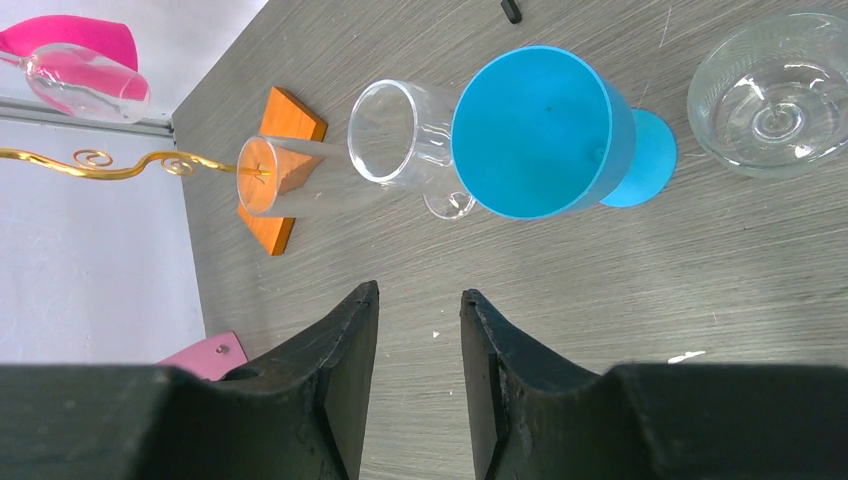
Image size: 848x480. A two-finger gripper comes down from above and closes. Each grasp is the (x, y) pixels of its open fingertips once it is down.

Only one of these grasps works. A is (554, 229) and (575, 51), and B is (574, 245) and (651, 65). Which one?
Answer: A

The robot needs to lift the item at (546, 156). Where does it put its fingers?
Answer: [[558, 221], [611, 79]]

